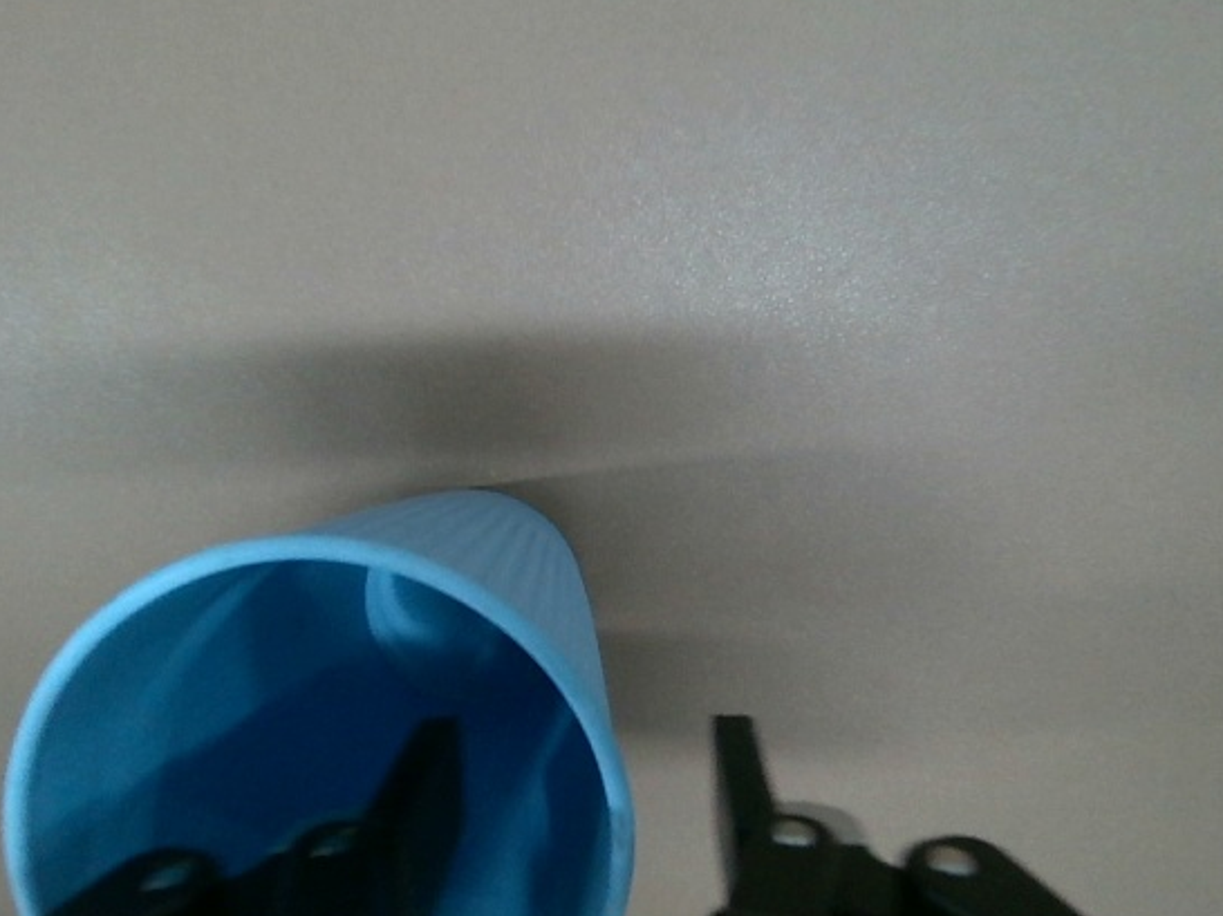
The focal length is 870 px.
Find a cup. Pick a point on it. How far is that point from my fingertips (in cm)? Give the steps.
Where the fingertips would meet: pixel (584, 760), depth ≈ 16.4 cm
Cup: pixel (229, 708), depth ≈ 16.3 cm
Forward = object depth - fingertip depth = 16.3 - 16.4 = -0.1 cm
Right of the fingertips ≈ -6.7 cm
Down from the fingertips ≈ -1.0 cm
Total distance = √(forward² + right² + down²) = √((-0.1)² + (-6.7)² + (-1.0)²) = 6.8 cm
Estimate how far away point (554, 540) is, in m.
0.204
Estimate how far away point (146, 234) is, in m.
0.204
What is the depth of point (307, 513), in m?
0.214
